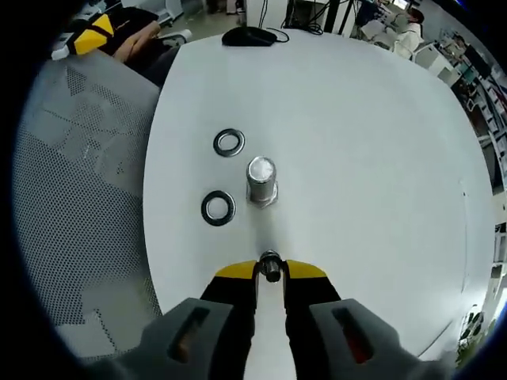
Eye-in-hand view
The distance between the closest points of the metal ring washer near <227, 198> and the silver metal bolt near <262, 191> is 16 mm.
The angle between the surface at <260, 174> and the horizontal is 4°.
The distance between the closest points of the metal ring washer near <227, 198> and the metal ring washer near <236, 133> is 38 mm.
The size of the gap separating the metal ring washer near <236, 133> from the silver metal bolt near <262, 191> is 46 mm.
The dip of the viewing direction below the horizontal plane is 75°.
